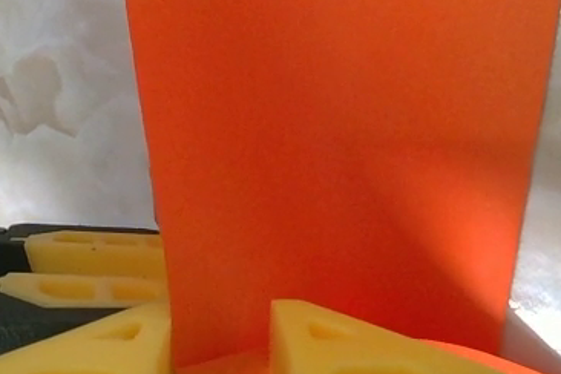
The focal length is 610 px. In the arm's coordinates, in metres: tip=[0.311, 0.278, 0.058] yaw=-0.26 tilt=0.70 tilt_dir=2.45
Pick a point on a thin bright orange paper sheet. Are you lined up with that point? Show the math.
Thin bright orange paper sheet: pixel (344, 2)
Where the gripper would land if it went straight down: (228, 327)
Error right in the image ≈ -0.002 m
Error up in the image ≈ 0.049 m
Image right, in the arm's axes = (cos(yaw), sin(yaw)) = (cos(-0.26), sin(-0.26)) = (0.966, -0.257)
Image up, in the arm's axes = (-sin(yaw), cos(yaw)) = (0.257, 0.966)
Move = error right * image right + error up * image up = -0.002 * (0.966, -0.257) + 0.049 * (0.257, 0.966) = (0.011, 0.048) m
Target = tip + move = (0.311, 0.278) + (0.011, 0.048) = (0.322, 0.326) m
Distance to move = sqrt(0.011^2 + 0.048^2) = 0.049 m
Lined up (within 0.02 m)? 0.049 >= 0.02, so no
